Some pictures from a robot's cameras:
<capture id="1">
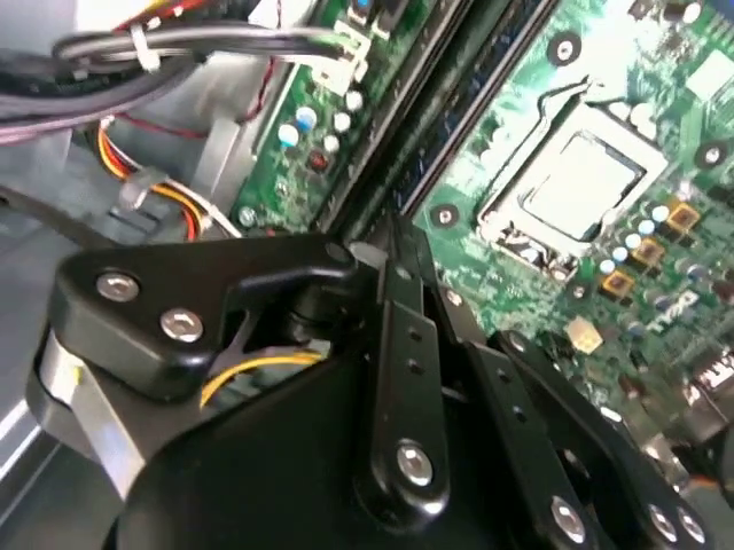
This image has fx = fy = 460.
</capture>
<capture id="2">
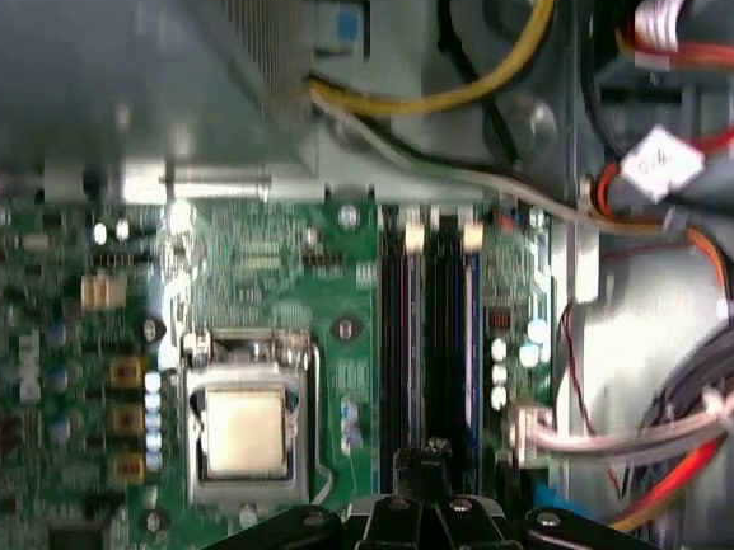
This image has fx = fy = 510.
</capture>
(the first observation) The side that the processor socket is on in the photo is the right.
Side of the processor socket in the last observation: left.
